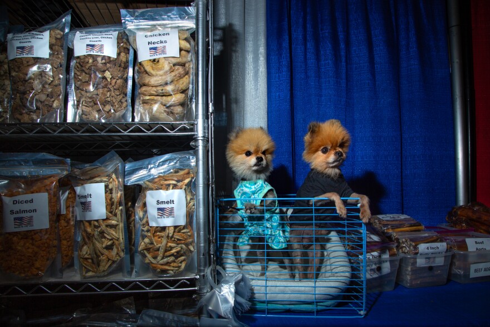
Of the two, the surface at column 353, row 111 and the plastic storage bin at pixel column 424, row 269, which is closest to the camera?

The plastic storage bin at pixel column 424, row 269.

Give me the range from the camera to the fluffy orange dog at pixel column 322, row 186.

89.8cm.

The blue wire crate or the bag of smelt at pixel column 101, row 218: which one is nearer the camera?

The bag of smelt.

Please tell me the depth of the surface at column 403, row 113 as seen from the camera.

111.9cm.

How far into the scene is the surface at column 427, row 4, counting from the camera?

112.8cm.

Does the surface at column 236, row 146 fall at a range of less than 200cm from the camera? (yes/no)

Yes.

